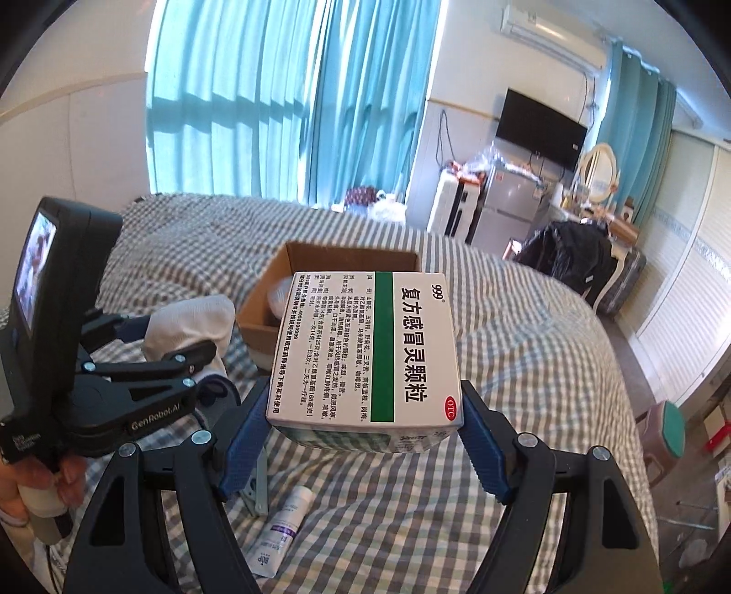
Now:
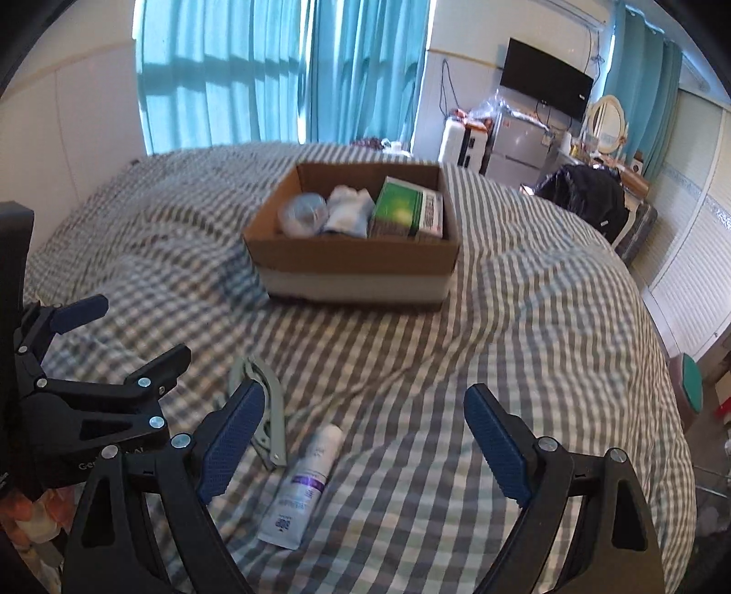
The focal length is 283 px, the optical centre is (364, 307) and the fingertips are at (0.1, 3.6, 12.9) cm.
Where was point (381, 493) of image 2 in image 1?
[338, 543]
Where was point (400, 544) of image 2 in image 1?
[348, 581]
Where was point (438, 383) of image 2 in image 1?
[395, 459]
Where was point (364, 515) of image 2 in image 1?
[323, 558]
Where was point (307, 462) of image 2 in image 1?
[283, 515]
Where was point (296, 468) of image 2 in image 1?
[275, 518]
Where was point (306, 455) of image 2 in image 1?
[283, 509]
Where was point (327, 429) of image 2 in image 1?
[300, 490]
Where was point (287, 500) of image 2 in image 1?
[267, 542]
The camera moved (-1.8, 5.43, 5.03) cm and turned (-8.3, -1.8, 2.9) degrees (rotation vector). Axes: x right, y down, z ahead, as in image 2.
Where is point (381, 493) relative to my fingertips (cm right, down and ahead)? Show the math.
Match in image 1: (338, 543)
Lens distortion: too large to triangulate
Estimated depth ≈ 16.1 cm
Right of the camera ≈ 1.1 cm
Down from the camera ≈ 12.5 cm
From the fingertips = (right, down, depth) - fingertips = (1.1, 12.5, 16.1) - (0.1, 3.6, 12.9) = (1.0, 8.9, 3.2) cm
If I closed now, would that point be between the fingertips? no
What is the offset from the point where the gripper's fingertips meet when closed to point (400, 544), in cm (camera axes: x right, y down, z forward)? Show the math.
Match in image 1: (348, 581)
Lens distortion: too large to triangulate
Estimated depth ≈ 12.5 cm
Right of the camera ≈ 2.2 cm
Down from the camera ≈ 14.4 cm
From the fingertips = (right, down, depth) - fingertips = (2.2, 14.4, 12.5) - (0.1, 3.6, 12.9) = (2.1, 10.8, -0.4) cm
If I closed now, would that point be between the fingertips? no
